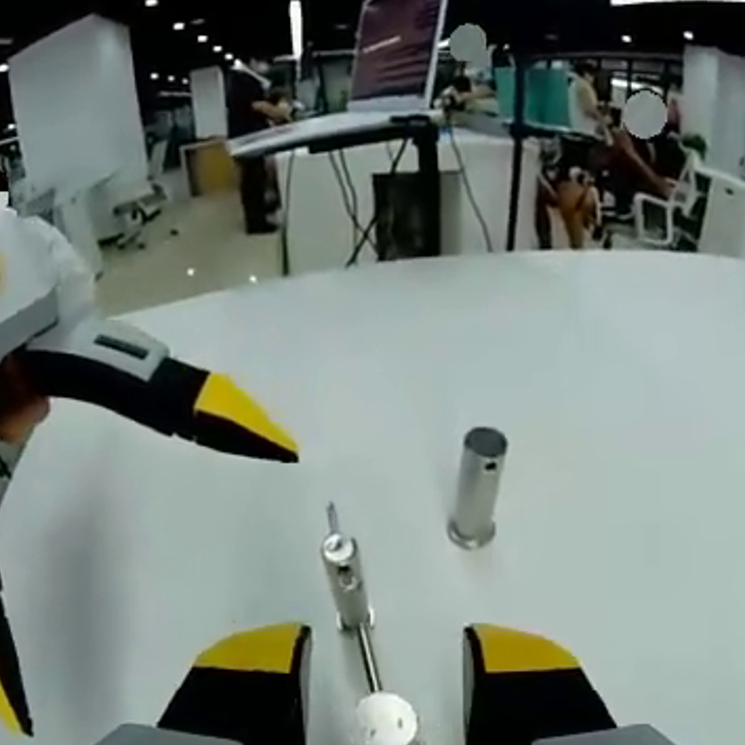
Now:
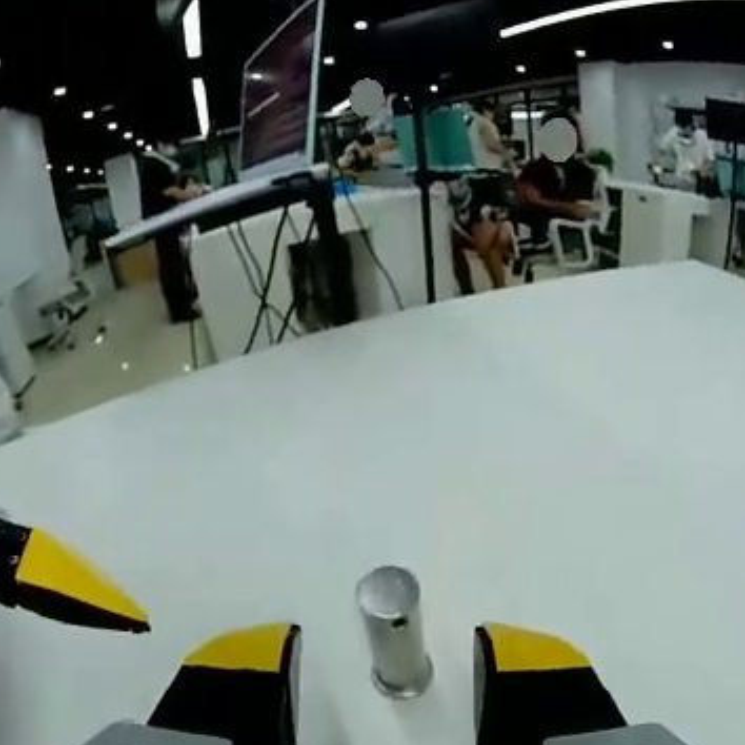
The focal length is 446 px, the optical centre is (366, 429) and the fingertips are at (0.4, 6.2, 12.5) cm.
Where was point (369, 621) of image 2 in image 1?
[467, 460]
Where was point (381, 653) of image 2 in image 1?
[465, 499]
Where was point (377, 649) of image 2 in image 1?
[463, 494]
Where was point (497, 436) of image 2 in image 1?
[567, 371]
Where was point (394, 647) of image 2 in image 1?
[479, 493]
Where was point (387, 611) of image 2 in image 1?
[484, 454]
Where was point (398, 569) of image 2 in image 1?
[495, 430]
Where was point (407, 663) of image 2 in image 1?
[481, 516]
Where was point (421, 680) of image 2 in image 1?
[485, 536]
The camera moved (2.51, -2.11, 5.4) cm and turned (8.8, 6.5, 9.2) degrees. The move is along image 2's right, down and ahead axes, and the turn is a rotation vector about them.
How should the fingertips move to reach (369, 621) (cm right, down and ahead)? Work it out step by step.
In image 1: (467, 460)
Lens distortion: too large to triangulate
Estimated depth ≈ 13.1 cm
Right of the camera ≈ 0.1 cm
Down from the camera ≈ 6.1 cm
Offset = (right, down, depth) − fingertips = (0.1, 6.1, 13.1) − (0.4, 6.2, 12.5) = (-0.3, -0.1, 0.6) cm
Between the fingers? maybe
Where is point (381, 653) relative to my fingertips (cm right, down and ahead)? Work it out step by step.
In image 1: (465, 499)
Lens distortion: too large to triangulate
Estimated depth ≈ 14.0 cm
Right of the camera ≈ 0.5 cm
Down from the camera ≈ 7.7 cm
Offset = (right, down, depth) − fingertips = (0.5, 7.7, 14.0) − (0.4, 6.2, 12.5) = (0.1, 1.5, 1.5) cm
Between the fingers? maybe
